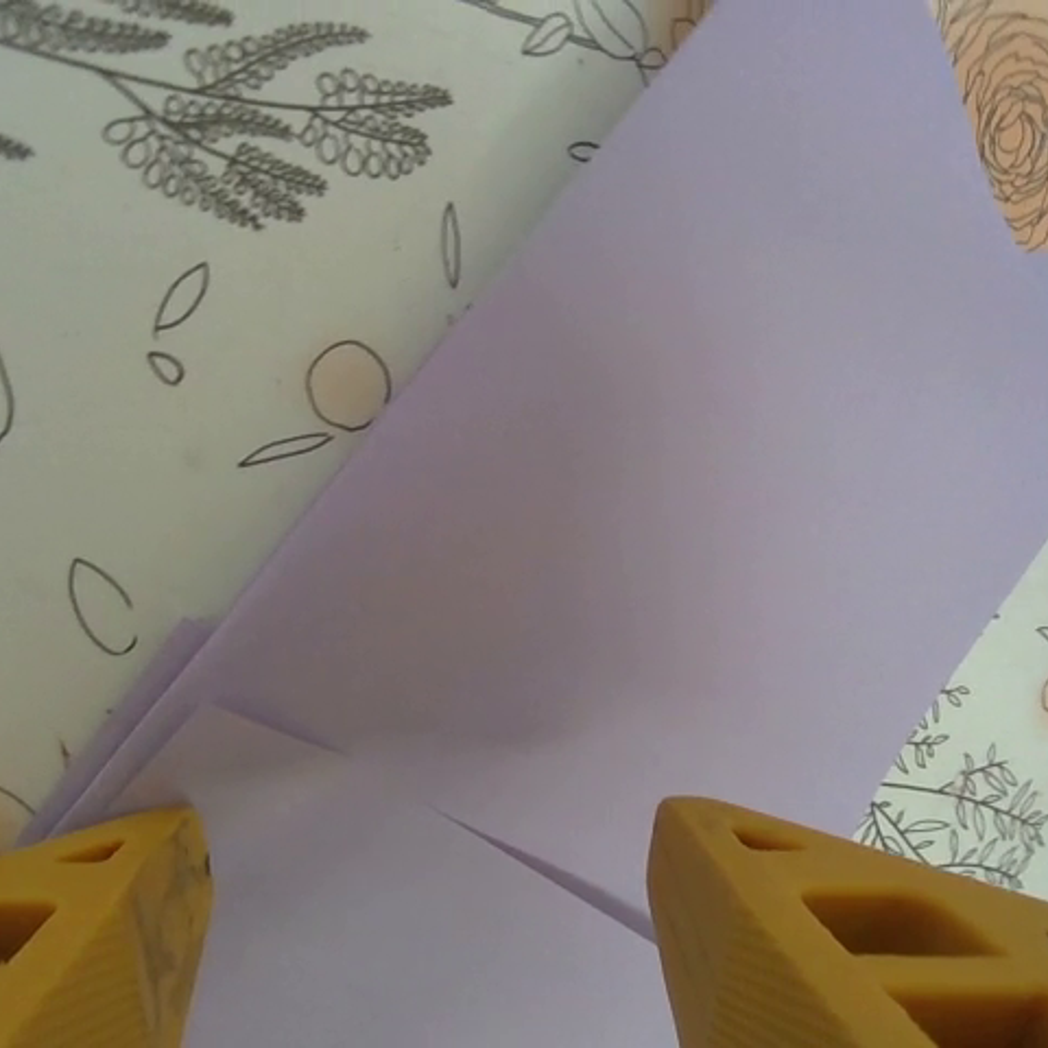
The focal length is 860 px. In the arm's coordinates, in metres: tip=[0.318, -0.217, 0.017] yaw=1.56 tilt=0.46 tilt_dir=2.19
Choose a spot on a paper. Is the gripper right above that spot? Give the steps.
Paper: pixel (715, 485)
Going straight down, the gripper lands at: (396, 805)
Gap right in the image ≈ 0.044 m
Gap up in the image ≈ 0.036 m
Image right, in the arm's axes = (cos(yaw), sin(yaw)) = (cos(1.56), sin(1.56)) = (0.011, 1.000)
Image up, in the arm's axes = (-sin(yaw), cos(yaw)) = (-1.000, 0.011)
Move = gap right · image right + gap up · image up = 0.044 · (0.011, 1.000) + 0.036 · (-1.000, 0.011) = (-0.036, 0.044) m
Goal = tip + move = (0.318, -0.217) + (-0.036, 0.044) = (0.282, -0.173) m
Distance to move = √((-0.036)² + 0.044²) = 0.057 m
Lined up (within 0.02 m)? 0.057 ≥ 0.02, so no
